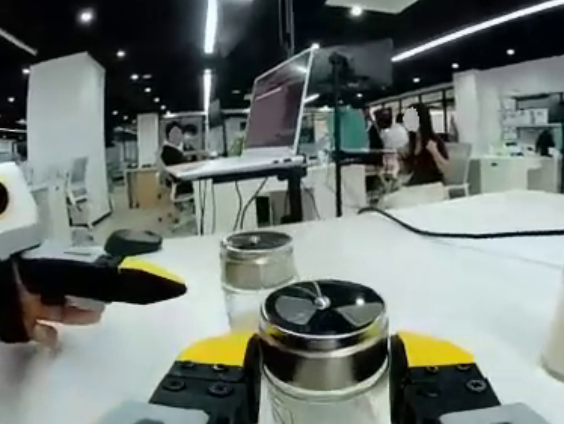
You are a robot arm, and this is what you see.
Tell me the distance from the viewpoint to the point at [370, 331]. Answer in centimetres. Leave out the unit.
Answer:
9.1
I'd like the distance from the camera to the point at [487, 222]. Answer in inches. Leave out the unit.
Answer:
19.5
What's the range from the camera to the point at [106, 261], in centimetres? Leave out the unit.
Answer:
19.5
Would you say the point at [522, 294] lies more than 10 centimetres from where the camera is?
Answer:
Yep.
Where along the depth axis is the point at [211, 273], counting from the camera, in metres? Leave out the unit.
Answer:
0.378
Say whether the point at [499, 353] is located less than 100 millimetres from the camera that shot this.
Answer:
Nope.
